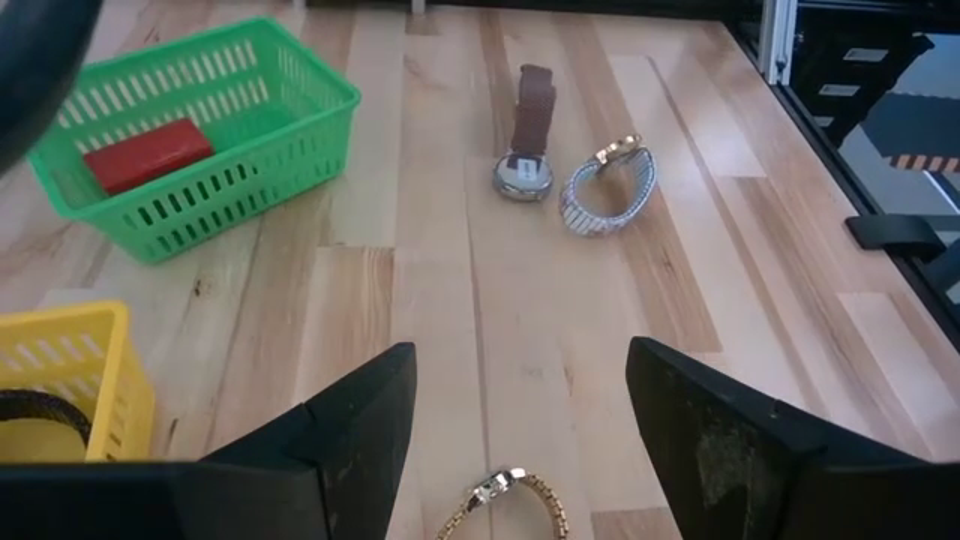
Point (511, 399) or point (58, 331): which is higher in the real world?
point (58, 331)

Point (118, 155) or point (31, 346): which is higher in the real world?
point (31, 346)

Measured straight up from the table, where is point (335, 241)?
0 inches

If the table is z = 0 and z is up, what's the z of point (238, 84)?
1 inch

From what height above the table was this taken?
9 inches

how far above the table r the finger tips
5 inches

